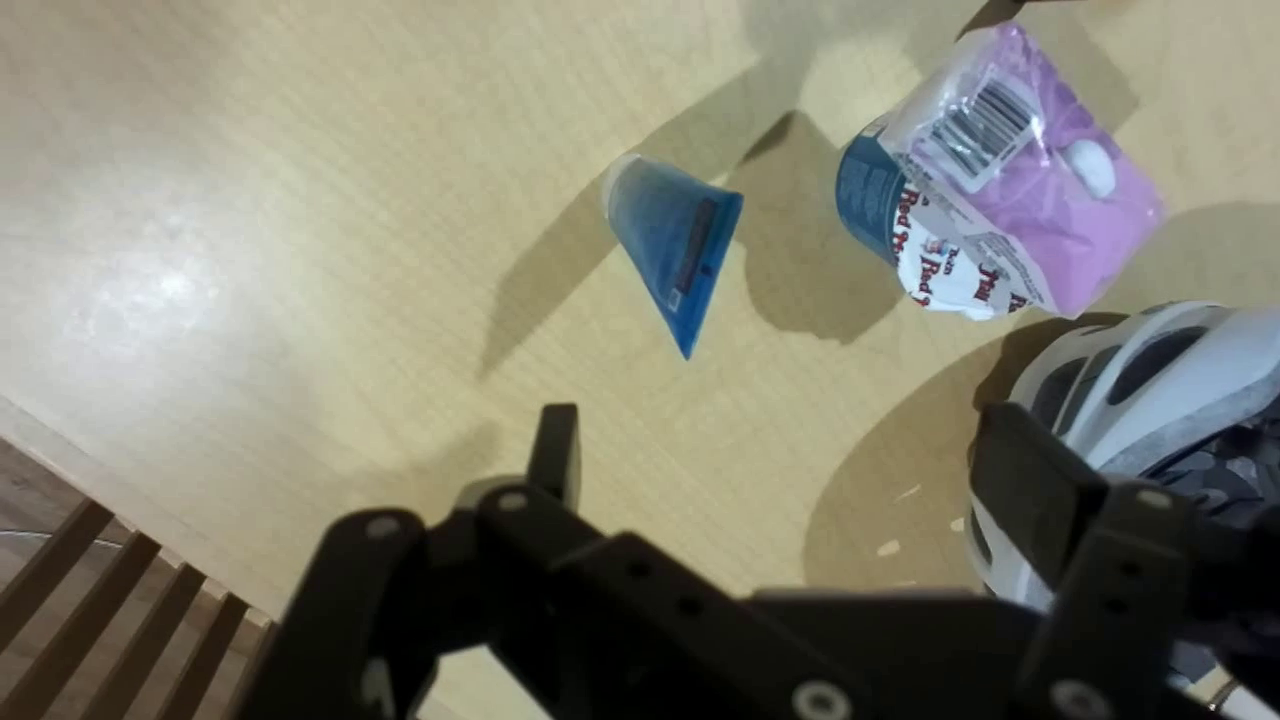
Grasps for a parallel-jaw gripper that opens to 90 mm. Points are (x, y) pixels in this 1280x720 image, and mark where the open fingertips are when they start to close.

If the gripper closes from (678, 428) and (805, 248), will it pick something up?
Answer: No

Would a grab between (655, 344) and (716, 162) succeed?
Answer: Yes

